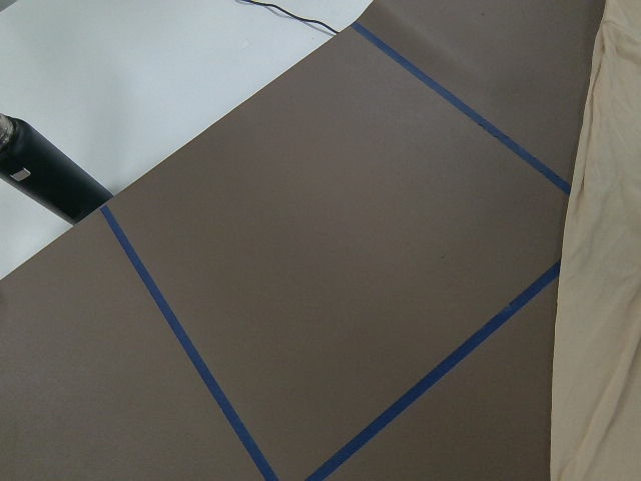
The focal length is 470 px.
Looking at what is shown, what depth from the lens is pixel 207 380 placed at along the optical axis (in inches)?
18.21

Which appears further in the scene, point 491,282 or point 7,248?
point 7,248

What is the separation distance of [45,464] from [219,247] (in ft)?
0.90

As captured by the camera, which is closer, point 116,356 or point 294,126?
point 116,356

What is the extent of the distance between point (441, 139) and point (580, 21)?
23.2 cm

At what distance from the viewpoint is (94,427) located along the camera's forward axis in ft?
1.52

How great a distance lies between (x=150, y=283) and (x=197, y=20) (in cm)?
54.7

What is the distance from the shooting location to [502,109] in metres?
0.53

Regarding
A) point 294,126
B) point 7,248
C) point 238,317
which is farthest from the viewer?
point 7,248

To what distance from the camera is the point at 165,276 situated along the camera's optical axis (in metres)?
0.52

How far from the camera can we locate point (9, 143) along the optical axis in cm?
53.1

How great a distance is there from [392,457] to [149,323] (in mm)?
281

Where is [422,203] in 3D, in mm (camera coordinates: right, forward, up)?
(108, 497, 42)

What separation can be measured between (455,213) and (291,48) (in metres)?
0.44

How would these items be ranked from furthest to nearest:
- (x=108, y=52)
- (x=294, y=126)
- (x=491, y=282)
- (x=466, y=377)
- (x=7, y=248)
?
(x=108, y=52), (x=7, y=248), (x=294, y=126), (x=491, y=282), (x=466, y=377)

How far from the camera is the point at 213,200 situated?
546mm

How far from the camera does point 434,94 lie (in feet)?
1.80

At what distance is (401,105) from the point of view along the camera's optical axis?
0.55 m

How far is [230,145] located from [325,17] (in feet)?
1.15

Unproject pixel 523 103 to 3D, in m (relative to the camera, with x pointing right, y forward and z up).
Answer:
(0.227, 0.523, 0.157)

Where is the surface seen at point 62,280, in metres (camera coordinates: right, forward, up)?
(-0.300, 0.540, -0.043)

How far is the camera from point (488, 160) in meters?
0.50

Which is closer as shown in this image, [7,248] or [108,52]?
[7,248]
